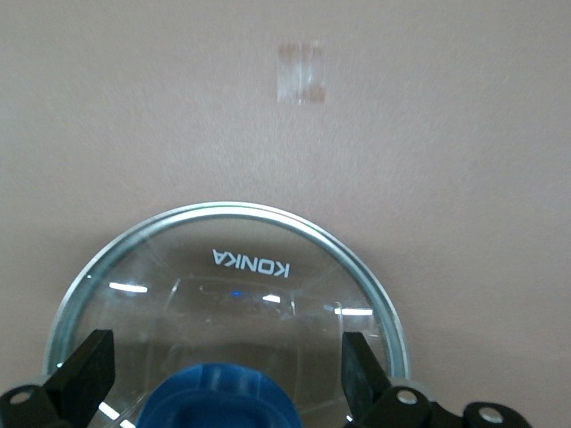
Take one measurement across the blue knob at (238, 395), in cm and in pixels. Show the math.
Real size: about 4.9 cm
Edge pixels: (151, 395), (287, 395)
Size in pixels = 287 - 151 = 136 px
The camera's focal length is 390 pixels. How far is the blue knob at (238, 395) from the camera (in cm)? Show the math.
Depth = focal length * real size / size in pixels = 390 * 4.9 / 136 = 14.1 cm
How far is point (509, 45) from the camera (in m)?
0.190
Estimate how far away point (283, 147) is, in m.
0.190
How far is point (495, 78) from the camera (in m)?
0.190
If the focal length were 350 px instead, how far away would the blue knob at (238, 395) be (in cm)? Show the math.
Depth = focal length * real size / size in pixels = 350 * 4.9 / 136 = 12.6 cm
